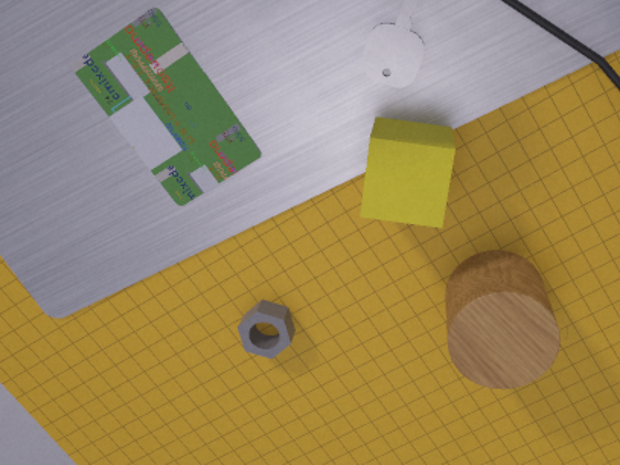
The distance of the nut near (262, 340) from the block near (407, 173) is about 13.9 centimetres.
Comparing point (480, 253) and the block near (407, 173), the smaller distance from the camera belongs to the block near (407, 173).
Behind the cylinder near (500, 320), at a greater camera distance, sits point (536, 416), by 7.3 centimetres.
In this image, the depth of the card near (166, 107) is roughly 34.9 centimetres.
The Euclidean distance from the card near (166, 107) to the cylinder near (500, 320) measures 19.1 centimetres.
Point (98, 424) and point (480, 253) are 24.9 centimetres apart.
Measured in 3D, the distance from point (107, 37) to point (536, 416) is 30.5 centimetres.
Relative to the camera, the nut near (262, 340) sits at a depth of 38.9 centimetres.
